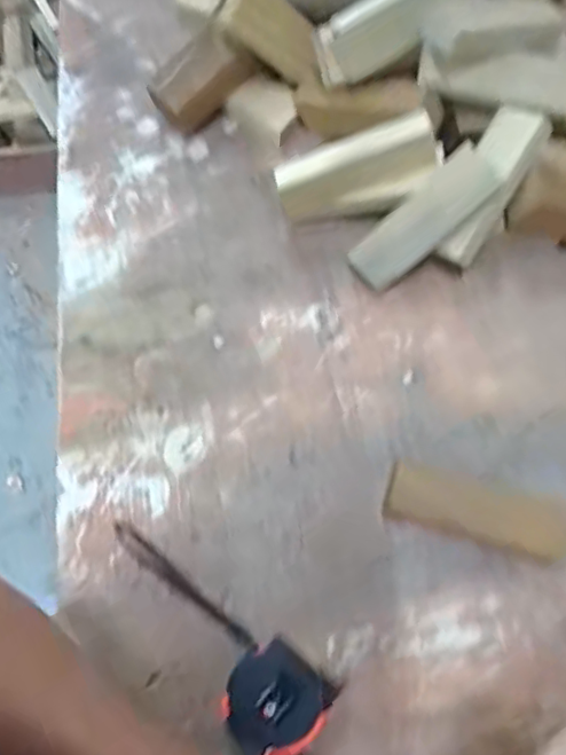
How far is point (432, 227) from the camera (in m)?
0.51
